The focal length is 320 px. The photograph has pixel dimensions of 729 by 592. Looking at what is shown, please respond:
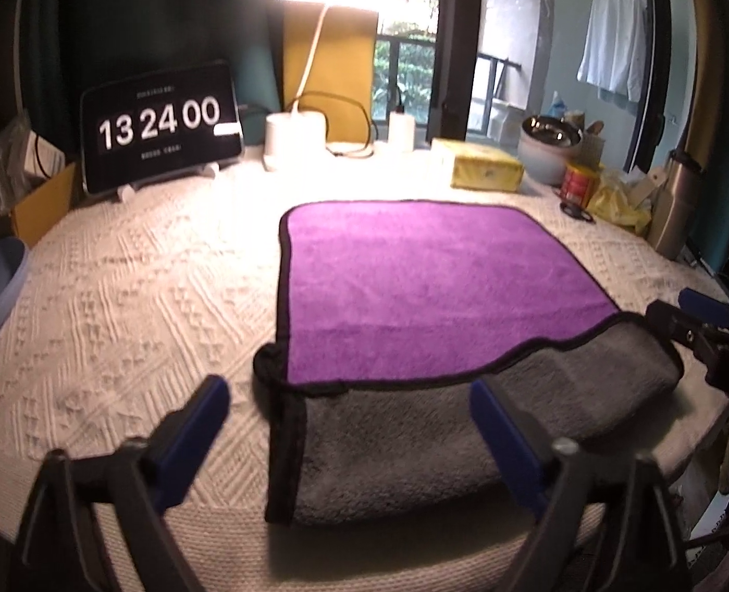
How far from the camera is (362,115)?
45.7cm

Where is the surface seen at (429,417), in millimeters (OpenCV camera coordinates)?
(32, 59, 146)

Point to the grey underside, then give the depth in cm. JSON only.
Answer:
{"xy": [402, 446], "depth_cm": 13.3}

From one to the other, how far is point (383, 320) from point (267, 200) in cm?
21.6

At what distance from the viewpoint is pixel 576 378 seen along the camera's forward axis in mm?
157

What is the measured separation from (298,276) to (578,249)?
319 millimetres

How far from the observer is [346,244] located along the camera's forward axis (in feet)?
0.879

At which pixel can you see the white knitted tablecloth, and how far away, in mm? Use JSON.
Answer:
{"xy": [131, 288], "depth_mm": 204}

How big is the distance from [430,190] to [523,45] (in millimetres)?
2318

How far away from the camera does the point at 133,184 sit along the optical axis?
1.117 ft

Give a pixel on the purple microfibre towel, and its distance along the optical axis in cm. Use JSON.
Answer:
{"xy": [432, 278], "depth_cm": 24.2}

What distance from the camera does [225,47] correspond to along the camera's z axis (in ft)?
1.131

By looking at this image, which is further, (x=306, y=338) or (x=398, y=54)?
(x=398, y=54)

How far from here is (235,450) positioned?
0.131m

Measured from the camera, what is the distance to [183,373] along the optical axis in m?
0.159

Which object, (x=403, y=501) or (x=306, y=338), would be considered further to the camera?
(x=306, y=338)

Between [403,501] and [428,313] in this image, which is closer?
[403,501]

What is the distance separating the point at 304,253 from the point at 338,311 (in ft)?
0.238

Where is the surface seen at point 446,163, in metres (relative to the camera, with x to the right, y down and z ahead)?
(0.115, -0.182, 0.407)

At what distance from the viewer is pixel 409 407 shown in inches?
5.86
